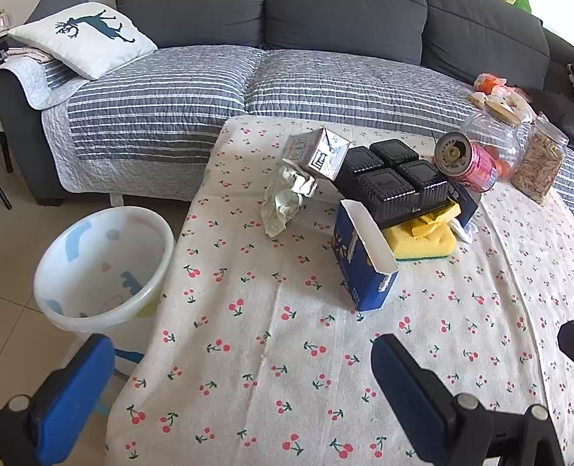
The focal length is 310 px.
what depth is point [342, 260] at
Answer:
About 29.6 centimetres.
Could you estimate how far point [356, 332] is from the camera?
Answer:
About 25.3 centimetres.
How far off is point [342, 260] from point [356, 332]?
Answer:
About 7.3 centimetres.
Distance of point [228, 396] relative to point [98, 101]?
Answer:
About 68.6 centimetres.
